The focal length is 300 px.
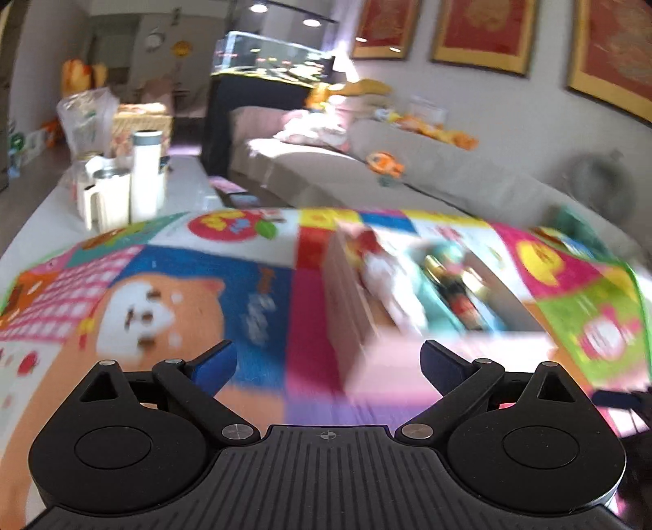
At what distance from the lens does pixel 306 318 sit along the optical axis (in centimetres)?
28.5

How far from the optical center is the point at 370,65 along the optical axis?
75.02 inches

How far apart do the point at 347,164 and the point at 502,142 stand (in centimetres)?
79.8

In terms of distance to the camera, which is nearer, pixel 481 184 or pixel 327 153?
pixel 481 184

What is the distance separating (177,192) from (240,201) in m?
0.512

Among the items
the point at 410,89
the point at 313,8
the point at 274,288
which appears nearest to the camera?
the point at 274,288

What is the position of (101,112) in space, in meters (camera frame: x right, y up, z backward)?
(-0.620, 0.430, -0.578)

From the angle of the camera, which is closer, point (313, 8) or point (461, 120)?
point (461, 120)

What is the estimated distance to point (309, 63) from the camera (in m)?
2.112

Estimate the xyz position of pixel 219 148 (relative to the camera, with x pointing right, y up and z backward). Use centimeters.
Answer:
(-78.2, 87.4, -199.3)

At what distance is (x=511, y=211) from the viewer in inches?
40.99

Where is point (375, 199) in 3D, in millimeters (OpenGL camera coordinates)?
(180, 263, -1116)

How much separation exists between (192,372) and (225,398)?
10.7 cm

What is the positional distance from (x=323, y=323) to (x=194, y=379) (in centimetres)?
19.4

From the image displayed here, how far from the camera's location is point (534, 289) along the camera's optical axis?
440 millimetres

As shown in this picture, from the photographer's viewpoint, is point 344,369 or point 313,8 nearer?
point 344,369

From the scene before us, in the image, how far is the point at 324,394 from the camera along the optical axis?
0.700 feet

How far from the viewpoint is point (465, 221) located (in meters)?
0.562

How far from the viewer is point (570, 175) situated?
89.7 cm

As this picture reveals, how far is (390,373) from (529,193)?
113.6 cm

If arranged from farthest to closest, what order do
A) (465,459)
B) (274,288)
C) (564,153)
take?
(564,153) → (274,288) → (465,459)

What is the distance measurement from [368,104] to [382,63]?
45.0 centimetres

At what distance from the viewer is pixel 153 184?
21.91 inches
